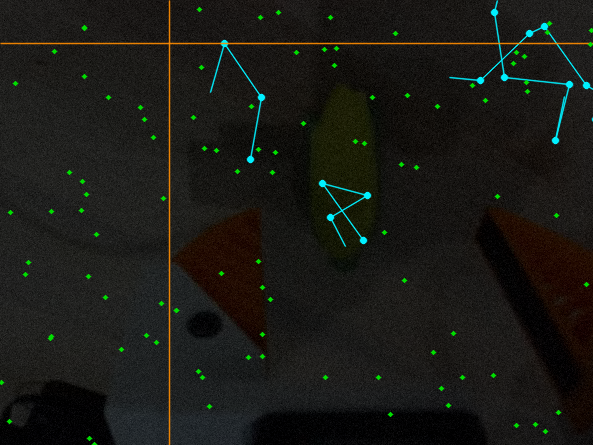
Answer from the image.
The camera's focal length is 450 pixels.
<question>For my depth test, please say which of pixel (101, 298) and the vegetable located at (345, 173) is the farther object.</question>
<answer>Pixel (101, 298).</answer>
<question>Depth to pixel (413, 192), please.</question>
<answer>24.4 centimeters.</answer>
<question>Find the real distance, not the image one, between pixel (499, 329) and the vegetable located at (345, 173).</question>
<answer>15.7 centimeters.</answer>
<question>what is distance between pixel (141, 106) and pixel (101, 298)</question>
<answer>11.9 centimeters.</answer>
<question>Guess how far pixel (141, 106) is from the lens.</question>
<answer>21.4 centimeters.</answer>
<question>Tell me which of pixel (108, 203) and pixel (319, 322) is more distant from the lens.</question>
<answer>Pixel (319, 322).</answer>
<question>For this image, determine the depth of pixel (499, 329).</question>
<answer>28.7 centimeters.</answer>
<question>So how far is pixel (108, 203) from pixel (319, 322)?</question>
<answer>14.2 centimeters.</answer>
